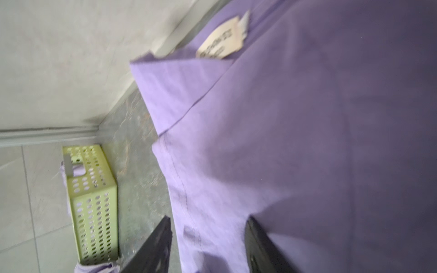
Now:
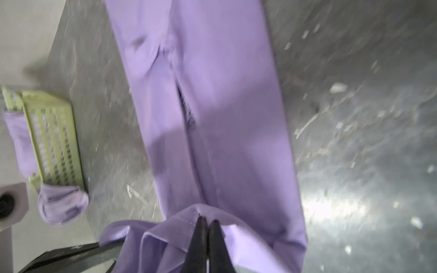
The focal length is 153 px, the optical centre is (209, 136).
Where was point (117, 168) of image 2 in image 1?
out of view
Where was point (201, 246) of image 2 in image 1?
on the gripper
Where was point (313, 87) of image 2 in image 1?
out of view
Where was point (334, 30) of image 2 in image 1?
out of view
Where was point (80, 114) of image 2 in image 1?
[123, 203]
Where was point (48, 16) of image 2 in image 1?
[108, 95]
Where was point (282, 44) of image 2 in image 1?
out of view
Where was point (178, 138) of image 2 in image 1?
out of view
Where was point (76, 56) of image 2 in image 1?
[128, 157]
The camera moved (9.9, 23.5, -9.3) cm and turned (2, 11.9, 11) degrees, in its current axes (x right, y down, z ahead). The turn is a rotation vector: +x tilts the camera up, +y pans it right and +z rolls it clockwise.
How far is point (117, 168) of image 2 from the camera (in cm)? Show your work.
Match in image 1: out of view, so can't triangulate
Depth by eye ≈ 32.7 cm
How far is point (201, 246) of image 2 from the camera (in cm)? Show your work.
Match in image 1: it moves with the camera, so can't triangulate
Depth by eye ≈ 6.9 cm
